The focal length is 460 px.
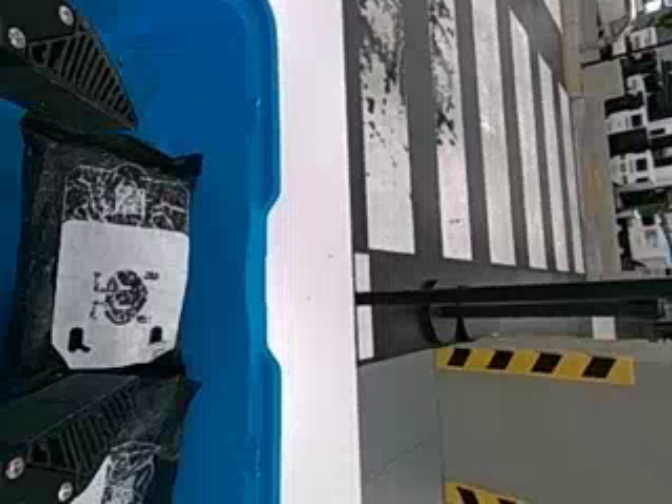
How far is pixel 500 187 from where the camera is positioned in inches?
131.46

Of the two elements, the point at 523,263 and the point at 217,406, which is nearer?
the point at 217,406

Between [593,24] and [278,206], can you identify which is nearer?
[278,206]

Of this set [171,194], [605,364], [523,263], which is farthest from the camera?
[523,263]

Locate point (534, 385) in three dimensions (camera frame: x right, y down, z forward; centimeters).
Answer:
(83.2, 56.4, 198.9)

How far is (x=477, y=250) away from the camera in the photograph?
2.850m

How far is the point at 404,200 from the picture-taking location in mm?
2161

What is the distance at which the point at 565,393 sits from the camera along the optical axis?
75.39 inches

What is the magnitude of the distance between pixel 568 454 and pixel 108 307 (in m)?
2.155

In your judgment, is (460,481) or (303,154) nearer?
(303,154)

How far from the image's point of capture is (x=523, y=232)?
3.689m

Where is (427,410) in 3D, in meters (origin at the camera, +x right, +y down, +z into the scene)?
(0.422, 0.744, 2.173)

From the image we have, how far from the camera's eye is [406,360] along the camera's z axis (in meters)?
2.065

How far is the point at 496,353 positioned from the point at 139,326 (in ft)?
7.029

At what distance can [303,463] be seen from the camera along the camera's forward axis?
35.1cm

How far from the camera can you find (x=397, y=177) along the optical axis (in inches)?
83.91

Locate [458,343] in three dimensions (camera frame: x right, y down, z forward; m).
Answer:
(0.633, 0.476, 2.430)

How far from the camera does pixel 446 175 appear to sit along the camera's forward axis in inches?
101.68

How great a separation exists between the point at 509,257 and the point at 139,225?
11.138 feet

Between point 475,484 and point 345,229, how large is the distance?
2.136m

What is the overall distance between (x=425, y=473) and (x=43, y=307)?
222.7cm

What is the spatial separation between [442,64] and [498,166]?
0.982 m

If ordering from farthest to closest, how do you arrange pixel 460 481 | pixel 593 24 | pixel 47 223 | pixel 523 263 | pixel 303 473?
pixel 593 24
pixel 523 263
pixel 460 481
pixel 303 473
pixel 47 223
